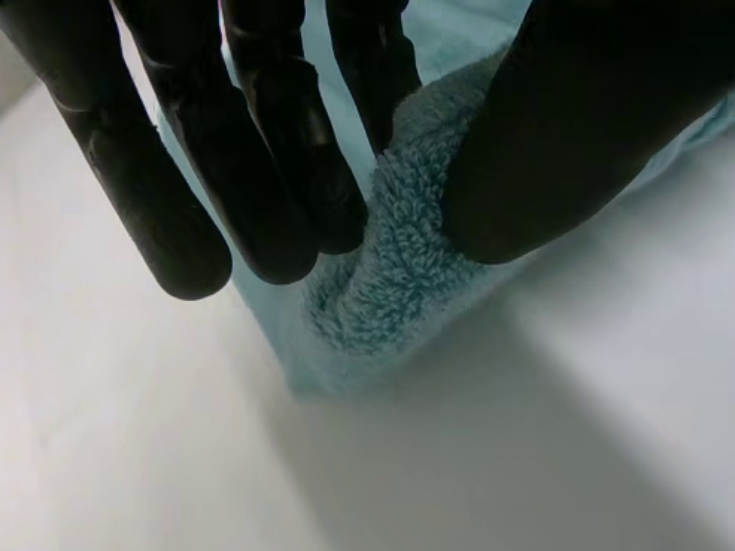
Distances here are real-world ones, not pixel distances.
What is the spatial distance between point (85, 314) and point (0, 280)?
5.36 inches

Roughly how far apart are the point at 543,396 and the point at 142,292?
0.230 meters

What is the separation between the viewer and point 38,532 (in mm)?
262

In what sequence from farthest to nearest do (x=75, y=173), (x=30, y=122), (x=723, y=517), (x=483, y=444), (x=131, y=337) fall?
(x=30, y=122), (x=75, y=173), (x=131, y=337), (x=483, y=444), (x=723, y=517)

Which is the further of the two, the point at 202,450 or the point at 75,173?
the point at 75,173

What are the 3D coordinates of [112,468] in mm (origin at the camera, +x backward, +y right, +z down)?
(-261, -117, 89)

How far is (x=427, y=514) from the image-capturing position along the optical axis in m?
0.184

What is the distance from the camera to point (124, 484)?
25.3 cm

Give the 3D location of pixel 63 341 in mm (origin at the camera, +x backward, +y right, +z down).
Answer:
(-336, -179, 39)

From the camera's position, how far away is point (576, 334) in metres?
0.192

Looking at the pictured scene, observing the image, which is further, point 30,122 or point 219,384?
point 30,122

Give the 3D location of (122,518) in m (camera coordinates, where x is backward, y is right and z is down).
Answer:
(-0.243, -0.104, 0.104)

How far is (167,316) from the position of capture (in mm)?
301

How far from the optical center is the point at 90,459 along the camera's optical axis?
27.2 cm

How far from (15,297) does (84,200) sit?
3.33 inches

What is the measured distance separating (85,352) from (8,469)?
0.071 m

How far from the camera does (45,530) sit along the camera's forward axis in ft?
0.854

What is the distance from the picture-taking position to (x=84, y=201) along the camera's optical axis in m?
0.425

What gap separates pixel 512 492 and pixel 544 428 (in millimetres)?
22

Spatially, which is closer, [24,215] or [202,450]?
[202,450]

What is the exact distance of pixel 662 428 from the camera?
168 millimetres

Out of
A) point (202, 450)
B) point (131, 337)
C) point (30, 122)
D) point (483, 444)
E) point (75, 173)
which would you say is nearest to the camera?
point (483, 444)

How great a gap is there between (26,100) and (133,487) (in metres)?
0.576
